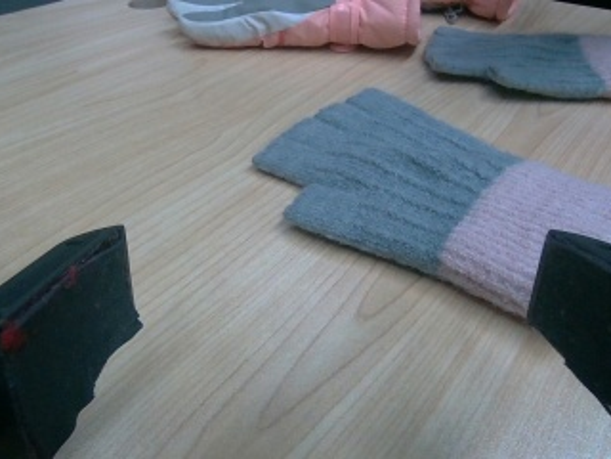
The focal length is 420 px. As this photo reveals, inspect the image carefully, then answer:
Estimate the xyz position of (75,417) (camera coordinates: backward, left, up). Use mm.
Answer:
(-72, 41, -34)

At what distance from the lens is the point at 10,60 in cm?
31.8

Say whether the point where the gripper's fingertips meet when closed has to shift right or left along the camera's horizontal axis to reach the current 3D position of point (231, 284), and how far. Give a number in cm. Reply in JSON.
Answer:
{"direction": "left", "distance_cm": 3.4}

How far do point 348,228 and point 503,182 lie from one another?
0.070m

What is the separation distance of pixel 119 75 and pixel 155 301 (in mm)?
214

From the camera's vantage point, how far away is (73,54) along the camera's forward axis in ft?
1.068

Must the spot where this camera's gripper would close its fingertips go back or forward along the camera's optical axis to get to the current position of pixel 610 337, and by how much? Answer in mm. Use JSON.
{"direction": "back", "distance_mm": 41}

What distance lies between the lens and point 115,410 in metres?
0.122

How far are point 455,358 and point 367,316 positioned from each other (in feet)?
0.103

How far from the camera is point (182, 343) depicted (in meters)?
0.139

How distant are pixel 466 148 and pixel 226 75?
6.94 inches

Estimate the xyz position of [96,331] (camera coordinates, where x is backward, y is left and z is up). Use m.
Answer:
(-0.078, 0.040, -0.020)

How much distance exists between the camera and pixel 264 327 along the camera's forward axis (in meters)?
0.144

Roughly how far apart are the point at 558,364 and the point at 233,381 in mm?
104

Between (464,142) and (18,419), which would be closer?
(18,419)

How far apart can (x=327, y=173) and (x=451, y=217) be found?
0.195ft

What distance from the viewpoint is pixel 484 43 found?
300mm

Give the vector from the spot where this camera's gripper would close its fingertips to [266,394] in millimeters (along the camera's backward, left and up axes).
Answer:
(-13, 18, -43)

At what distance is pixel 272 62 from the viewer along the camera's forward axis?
309mm

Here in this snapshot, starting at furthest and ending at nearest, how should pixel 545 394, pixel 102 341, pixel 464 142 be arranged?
pixel 464 142, pixel 545 394, pixel 102 341

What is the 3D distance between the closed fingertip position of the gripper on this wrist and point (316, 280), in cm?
4.7

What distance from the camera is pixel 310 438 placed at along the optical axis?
11.7 centimetres

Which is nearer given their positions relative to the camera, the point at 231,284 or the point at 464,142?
the point at 231,284

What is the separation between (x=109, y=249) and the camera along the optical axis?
0.082 meters

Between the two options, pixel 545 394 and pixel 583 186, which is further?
pixel 583 186

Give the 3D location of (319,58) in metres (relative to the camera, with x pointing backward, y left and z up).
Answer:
(-0.314, -0.011, 0.130)

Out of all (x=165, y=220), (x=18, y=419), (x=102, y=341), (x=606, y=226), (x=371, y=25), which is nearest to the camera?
(x=18, y=419)
